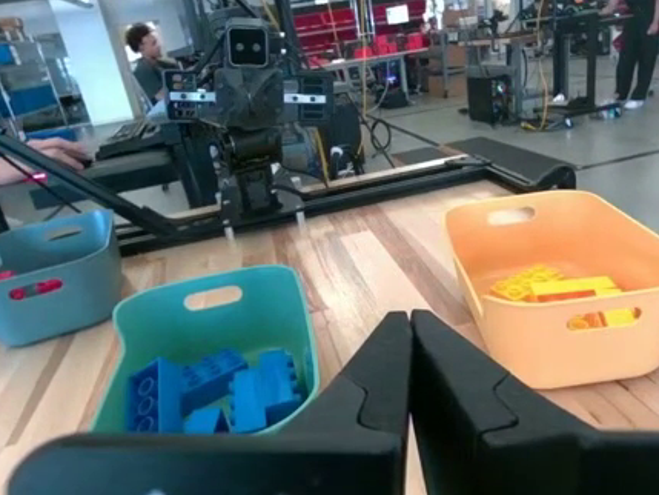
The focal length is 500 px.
Could you check if the spot at (490, 378) is closer to the camera than 10 centimetres? Return a boolean.
True

Is the spot at (229, 275) in excess of 33 centimetres from the lens? Return a boolean.
True

How far is the spot at (177, 100) from me, looking through this camera?
55.2 centimetres.

